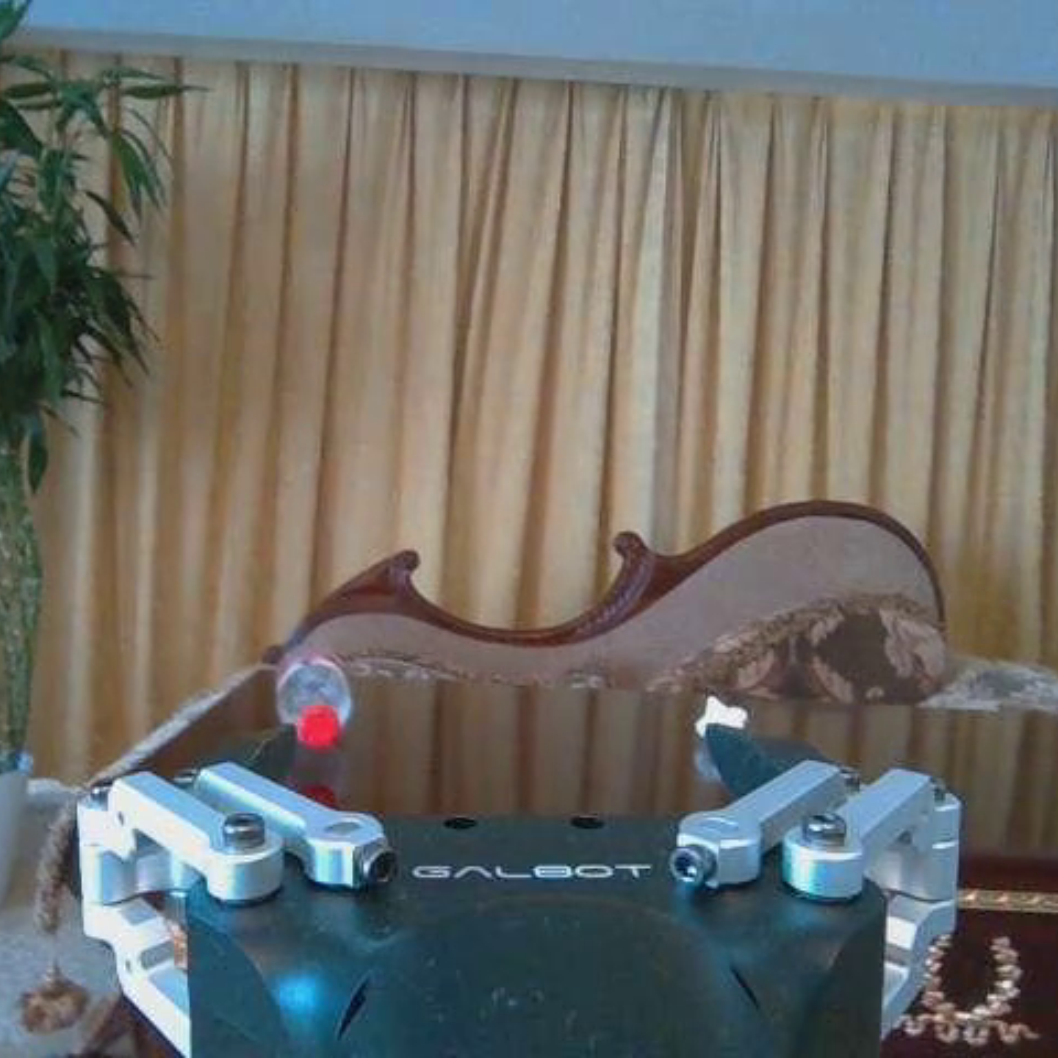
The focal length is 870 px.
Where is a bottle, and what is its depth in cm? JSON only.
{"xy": [311, 688], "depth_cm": 70.7}
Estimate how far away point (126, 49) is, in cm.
259.5
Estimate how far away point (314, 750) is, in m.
0.696
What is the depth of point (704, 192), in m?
2.703
